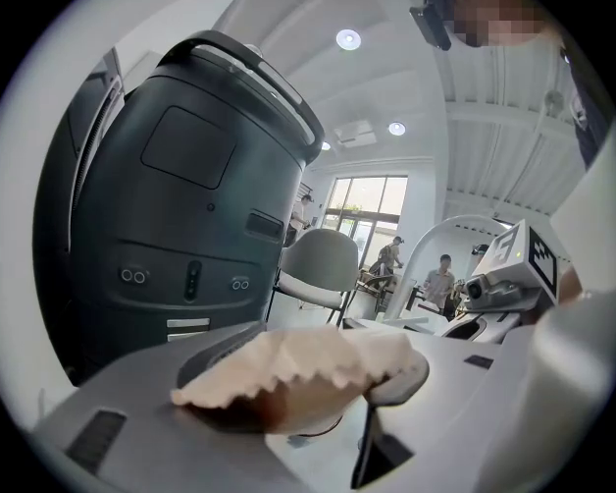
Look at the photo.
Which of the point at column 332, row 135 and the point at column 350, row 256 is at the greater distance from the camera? the point at column 332, row 135
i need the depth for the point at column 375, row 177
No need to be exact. about 206 inches
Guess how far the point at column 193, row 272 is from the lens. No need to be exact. about 10 inches
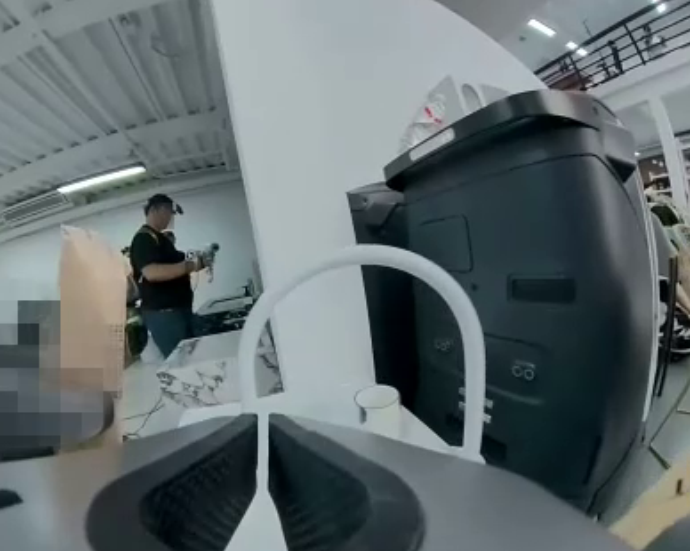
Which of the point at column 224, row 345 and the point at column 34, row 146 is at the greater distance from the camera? the point at column 34, row 146
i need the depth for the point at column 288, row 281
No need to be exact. about 8 inches
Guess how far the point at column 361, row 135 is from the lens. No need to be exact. about 66 inches
